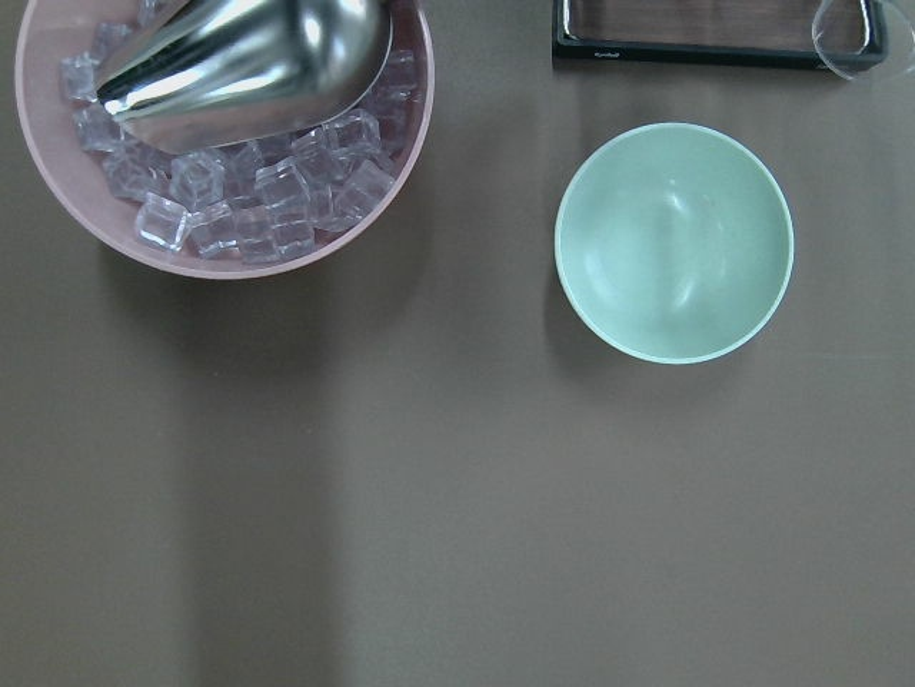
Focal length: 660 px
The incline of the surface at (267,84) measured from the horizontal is 34°.
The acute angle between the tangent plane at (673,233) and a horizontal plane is 7°.
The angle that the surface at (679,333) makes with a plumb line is 30°.
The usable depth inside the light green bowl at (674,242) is 4.6 cm.
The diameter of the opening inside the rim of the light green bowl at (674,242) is 12.8 cm.
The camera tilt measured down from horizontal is 86°.
